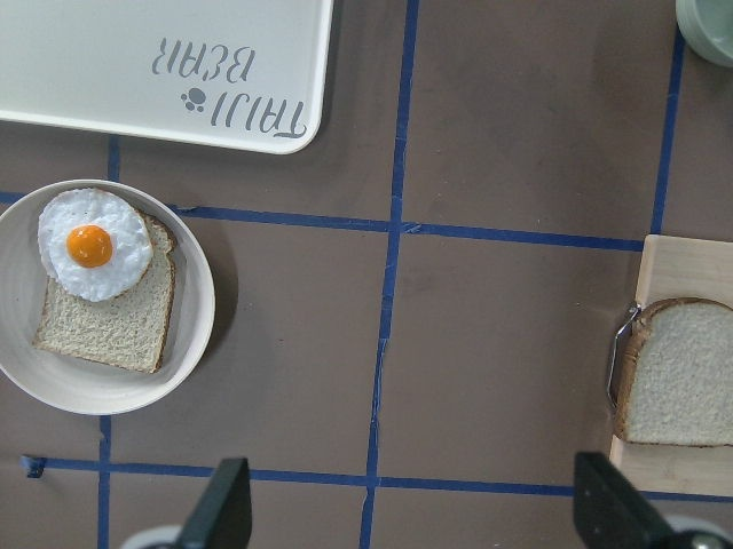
<question>Let me know the depth of the bread at <676, 389>.</question>
<answer>47.1 cm</answer>
<question>Left or right: which way must the jaws travel to line up with the bread at <676, 389>?</question>
<answer>Right</answer>
